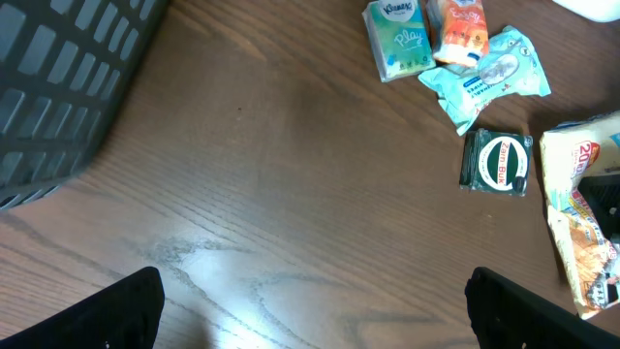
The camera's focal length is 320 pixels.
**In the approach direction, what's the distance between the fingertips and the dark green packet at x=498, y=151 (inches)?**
Around 9.0 in to go.

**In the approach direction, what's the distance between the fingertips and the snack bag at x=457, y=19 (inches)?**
Around 9.9 in to go.

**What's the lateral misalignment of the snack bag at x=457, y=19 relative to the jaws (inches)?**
That's 5.3 in right.

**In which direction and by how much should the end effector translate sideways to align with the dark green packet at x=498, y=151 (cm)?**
It's 19.2 cm right.

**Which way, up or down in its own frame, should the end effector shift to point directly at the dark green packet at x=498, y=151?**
Shift down.

